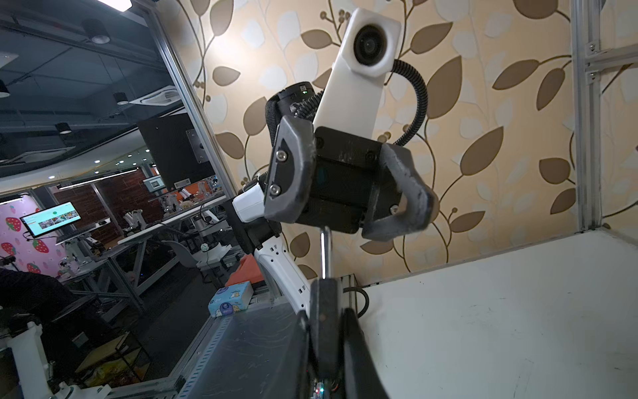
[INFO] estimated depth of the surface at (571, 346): 0.410 m.
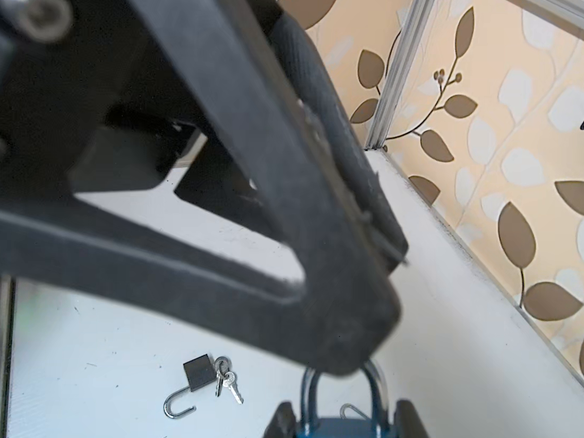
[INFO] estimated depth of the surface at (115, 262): 0.059 m.
